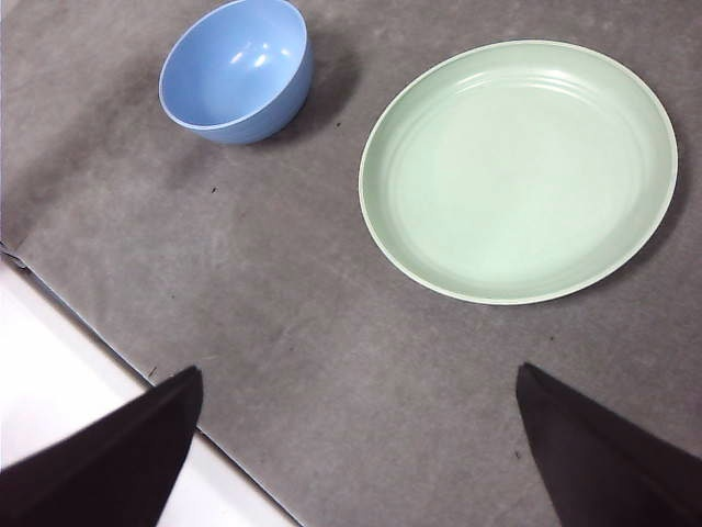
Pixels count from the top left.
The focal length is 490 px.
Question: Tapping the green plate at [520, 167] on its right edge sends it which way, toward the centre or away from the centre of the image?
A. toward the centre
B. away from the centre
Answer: A.

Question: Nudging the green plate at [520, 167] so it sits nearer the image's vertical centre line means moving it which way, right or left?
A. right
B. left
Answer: B.

